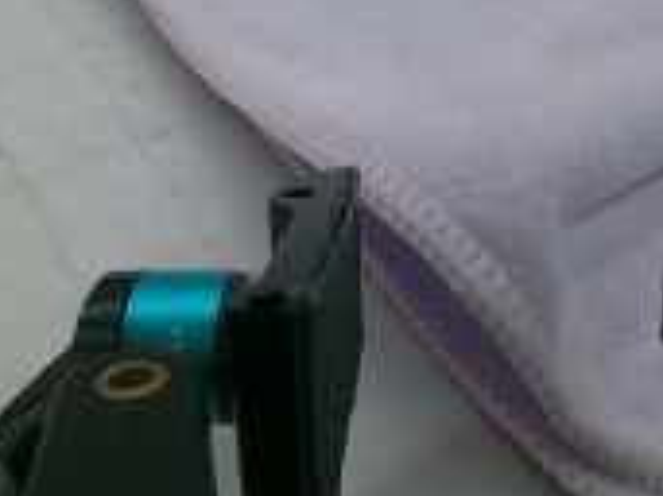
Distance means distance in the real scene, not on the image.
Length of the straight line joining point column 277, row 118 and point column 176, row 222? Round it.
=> 2 cm.
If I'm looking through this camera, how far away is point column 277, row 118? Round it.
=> 13 cm.
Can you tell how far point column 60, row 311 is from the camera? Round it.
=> 13 cm.
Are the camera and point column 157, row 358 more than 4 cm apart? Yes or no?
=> Yes.
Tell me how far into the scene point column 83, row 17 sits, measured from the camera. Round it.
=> 16 cm.
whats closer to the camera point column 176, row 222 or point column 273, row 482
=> Point column 273, row 482.
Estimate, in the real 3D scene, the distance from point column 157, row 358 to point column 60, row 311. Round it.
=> 6 cm.
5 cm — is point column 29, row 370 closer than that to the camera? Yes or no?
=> No.
